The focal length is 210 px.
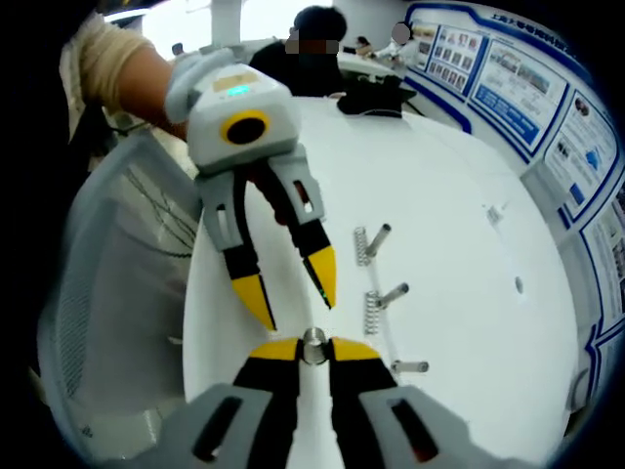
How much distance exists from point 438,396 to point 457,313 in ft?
0.40

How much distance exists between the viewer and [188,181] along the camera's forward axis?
266 millimetres

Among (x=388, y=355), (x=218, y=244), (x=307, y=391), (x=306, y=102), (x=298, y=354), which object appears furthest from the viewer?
(x=306, y=102)

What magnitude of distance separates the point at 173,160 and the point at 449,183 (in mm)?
547

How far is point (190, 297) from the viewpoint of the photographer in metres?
0.21

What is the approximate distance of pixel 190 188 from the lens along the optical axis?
0.883 feet

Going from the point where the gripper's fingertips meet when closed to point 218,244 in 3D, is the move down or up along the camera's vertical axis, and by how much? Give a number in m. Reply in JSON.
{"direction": "up", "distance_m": 0.059}

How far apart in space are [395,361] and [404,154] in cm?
43.0

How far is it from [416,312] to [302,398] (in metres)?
0.17

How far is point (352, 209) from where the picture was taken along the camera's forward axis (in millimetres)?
309

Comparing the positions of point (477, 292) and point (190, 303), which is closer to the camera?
point (190, 303)

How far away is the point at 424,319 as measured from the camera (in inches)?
8.90

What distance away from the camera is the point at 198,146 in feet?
0.31

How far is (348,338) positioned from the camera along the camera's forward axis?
0.21m

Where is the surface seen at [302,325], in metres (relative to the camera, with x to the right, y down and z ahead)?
(-0.015, 0.093, 0.212)

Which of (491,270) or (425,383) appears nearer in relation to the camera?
(425,383)

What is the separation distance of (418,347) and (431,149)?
0.51 meters

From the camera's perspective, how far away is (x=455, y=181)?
0.41m

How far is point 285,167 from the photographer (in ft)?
0.48

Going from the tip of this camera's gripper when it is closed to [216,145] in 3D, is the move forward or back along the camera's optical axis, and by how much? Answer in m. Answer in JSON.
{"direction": "back", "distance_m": 0.024}

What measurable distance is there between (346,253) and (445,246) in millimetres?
178

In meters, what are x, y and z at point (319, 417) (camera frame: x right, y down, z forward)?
(0.004, 0.186, 0.158)

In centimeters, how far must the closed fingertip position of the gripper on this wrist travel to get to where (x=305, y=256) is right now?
5.6

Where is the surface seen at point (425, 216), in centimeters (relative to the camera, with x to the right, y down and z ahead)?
(19.2, -4.3, 32.3)

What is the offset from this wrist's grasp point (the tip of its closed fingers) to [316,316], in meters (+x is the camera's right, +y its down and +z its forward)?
(-0.003, 0.022, 0.095)

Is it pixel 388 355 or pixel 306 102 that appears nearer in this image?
pixel 388 355

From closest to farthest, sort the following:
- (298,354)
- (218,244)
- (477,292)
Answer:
(298,354) → (218,244) → (477,292)
